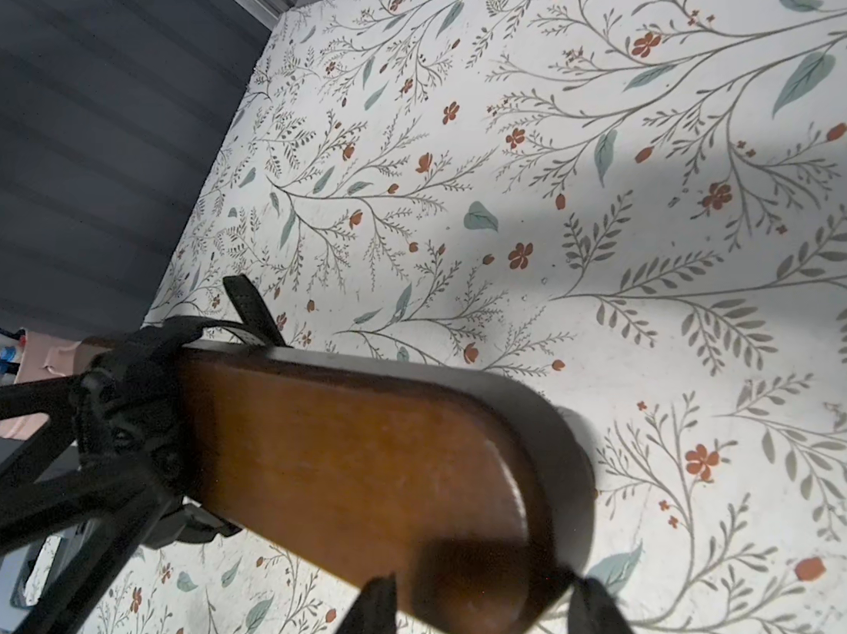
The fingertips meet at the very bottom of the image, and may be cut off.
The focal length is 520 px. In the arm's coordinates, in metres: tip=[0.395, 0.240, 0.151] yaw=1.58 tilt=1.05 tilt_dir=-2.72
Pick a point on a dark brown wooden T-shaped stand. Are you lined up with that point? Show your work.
Dark brown wooden T-shaped stand: at (419, 473)
Going straight down, the gripper lands at: (489, 607)
Error right in the picture ≈ -0.009 m
Error up in the picture ≈ 0.021 m
Picture right, in the arm's axes = (cos(yaw), sin(yaw)) = (cos(1.58), sin(1.58)) = (-0.009, 1.000)
Picture up, in the arm's axes = (-sin(yaw), cos(yaw)) = (-1.000, -0.009)
Move = error right × picture right + error up × picture up = -0.009 × (-0.009, 1.000) + 0.021 × (-1.000, -0.009) = (-0.021, -0.009) m
Target = tip + move = (0.395, 0.240) + (-0.021, -0.009) = (0.374, 0.231) m
Length of the move = √((-0.021)² + (-0.009)²) = 0.023 m
Lined up (within 0.02 m)? 0.023 ≥ 0.02, so no
